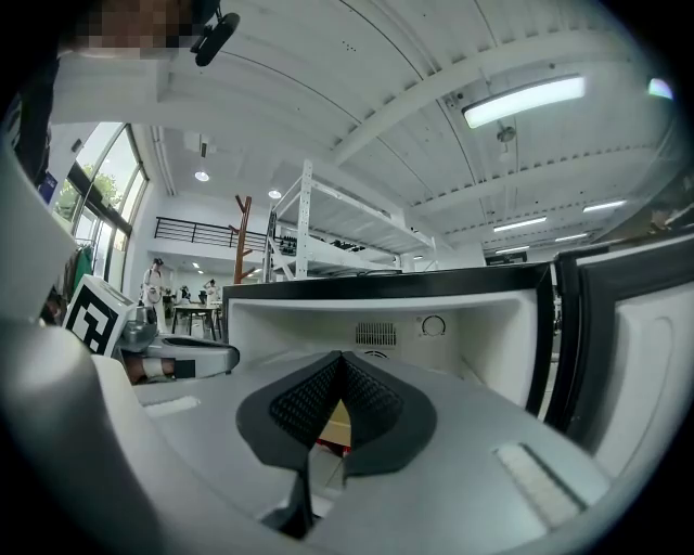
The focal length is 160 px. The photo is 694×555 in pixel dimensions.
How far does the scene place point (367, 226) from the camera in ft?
4.59

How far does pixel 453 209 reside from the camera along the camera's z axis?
272.7cm

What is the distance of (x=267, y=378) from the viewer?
0.217ft

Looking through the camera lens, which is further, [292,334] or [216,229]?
[216,229]

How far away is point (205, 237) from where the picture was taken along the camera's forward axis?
15.477ft

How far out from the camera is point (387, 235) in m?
1.63

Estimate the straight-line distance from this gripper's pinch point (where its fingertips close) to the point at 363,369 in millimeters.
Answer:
29

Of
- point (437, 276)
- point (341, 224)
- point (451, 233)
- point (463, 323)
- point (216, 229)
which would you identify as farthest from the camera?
point (216, 229)

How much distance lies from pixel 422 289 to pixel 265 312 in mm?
274

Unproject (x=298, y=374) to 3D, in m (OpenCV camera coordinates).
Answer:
(-0.024, 0.052, 0.074)

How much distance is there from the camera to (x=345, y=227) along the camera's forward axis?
143.3 centimetres

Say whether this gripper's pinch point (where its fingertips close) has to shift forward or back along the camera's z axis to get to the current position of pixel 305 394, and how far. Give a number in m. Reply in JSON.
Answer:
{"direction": "back", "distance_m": 0.037}

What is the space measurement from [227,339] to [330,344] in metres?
0.23

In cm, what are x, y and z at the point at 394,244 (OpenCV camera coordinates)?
(58.2, -34.7, 192.3)

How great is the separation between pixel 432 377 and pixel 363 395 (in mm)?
39

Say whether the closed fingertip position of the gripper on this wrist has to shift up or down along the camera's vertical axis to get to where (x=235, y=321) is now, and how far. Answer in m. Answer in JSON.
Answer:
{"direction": "down", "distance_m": 0.025}

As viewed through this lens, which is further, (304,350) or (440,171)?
(440,171)

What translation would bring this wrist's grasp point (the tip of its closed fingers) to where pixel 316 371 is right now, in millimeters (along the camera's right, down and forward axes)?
(-9, 0, -26)

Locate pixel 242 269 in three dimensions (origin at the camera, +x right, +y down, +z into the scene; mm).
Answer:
(-472, -17, 673)

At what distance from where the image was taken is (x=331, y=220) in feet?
4.25

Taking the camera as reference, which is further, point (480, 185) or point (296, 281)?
point (480, 185)

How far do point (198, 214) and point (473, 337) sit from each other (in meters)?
7.16

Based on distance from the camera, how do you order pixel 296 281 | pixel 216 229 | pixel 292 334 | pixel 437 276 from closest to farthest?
pixel 437 276 → pixel 296 281 → pixel 292 334 → pixel 216 229

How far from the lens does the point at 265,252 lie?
1170mm

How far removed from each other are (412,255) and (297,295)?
246.5 centimetres

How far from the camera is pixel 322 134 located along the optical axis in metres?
1.43

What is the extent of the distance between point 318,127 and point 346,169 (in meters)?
0.59
